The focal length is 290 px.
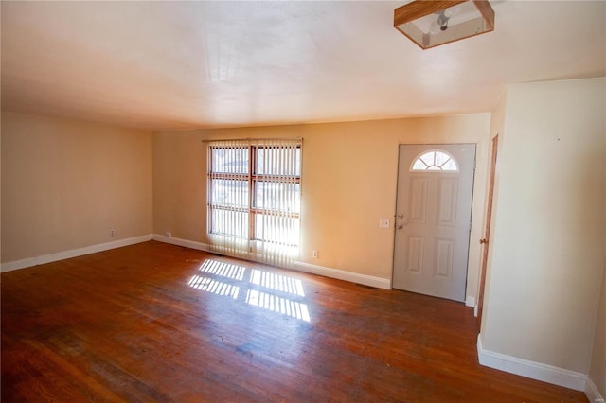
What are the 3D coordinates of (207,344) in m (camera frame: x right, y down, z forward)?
(-0.92, 1.39, 2.82)

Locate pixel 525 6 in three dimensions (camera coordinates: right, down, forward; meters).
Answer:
(0.99, -0.87, 1.30)

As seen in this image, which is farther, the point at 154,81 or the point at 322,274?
the point at 322,274

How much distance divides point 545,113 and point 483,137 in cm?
137

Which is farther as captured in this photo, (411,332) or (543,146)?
(411,332)

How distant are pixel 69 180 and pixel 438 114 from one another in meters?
6.06

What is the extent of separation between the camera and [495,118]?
10.4 ft

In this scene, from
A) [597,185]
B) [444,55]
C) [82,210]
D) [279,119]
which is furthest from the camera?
[82,210]

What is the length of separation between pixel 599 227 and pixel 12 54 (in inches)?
177

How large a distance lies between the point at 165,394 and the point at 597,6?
134 inches

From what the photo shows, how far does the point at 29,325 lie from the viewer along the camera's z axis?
120 inches

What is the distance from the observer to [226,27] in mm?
1564

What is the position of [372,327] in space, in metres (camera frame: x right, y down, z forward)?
(0.77, 1.40, 3.22)

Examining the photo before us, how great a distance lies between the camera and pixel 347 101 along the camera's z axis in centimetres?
314

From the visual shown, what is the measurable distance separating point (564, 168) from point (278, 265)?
4.01m

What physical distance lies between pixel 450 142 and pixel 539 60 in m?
1.95

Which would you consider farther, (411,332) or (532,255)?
(411,332)

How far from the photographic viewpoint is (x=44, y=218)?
4852 millimetres

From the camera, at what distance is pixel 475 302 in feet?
12.1

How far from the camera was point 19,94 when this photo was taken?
3.22 m

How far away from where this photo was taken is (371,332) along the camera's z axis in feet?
10.3

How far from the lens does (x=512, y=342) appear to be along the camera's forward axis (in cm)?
252

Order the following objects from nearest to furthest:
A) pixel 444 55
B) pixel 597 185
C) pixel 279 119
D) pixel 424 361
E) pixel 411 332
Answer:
pixel 444 55 → pixel 597 185 → pixel 424 361 → pixel 411 332 → pixel 279 119
